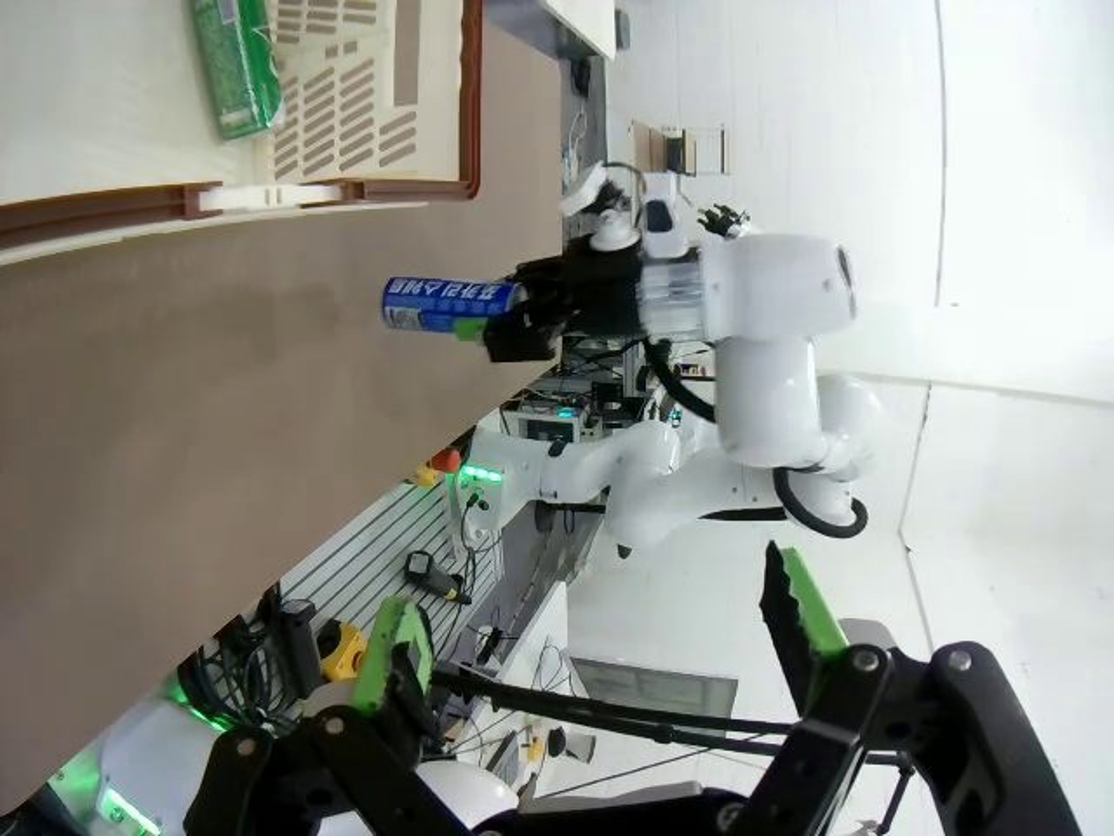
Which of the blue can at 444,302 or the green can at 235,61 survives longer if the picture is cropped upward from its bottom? The green can
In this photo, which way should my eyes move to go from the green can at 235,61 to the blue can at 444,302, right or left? Right
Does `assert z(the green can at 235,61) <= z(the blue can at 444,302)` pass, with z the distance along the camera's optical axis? Yes
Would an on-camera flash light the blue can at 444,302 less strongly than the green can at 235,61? Yes
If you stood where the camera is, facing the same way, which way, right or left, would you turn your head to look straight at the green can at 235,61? Left
